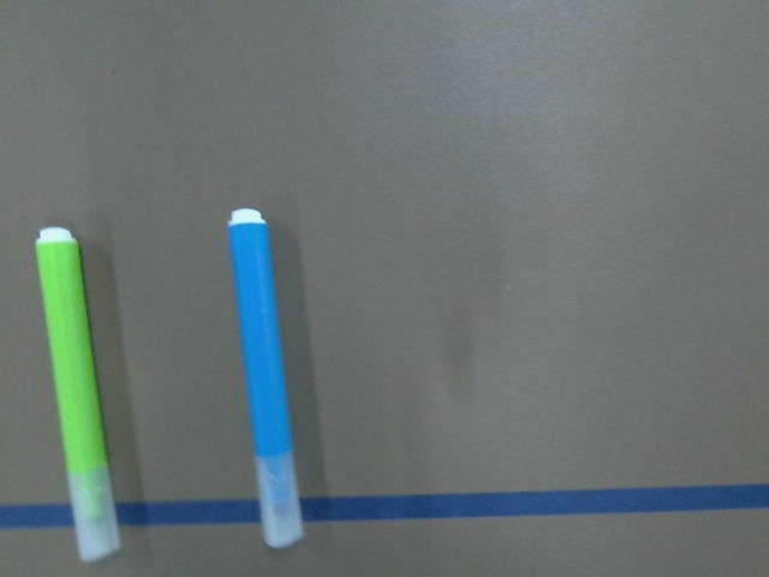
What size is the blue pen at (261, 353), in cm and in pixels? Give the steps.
Real size ≈ 14.1 cm
Endpoints: (245, 208), (284, 546)
Size in the image = √((284 - 245)² + (546 - 208)²) = 340 px
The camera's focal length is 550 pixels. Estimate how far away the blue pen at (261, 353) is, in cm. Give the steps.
Distance = focal length · real size / size in the image = 550 · 14.1 / 340 = 22.8 cm
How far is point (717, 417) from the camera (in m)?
0.226
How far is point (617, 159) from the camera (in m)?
0.230
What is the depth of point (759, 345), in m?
0.225
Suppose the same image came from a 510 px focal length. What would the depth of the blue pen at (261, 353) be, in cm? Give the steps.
Distance = focal length · real size / size in the image = 510 · 14.1 / 340 = 21.1 cm
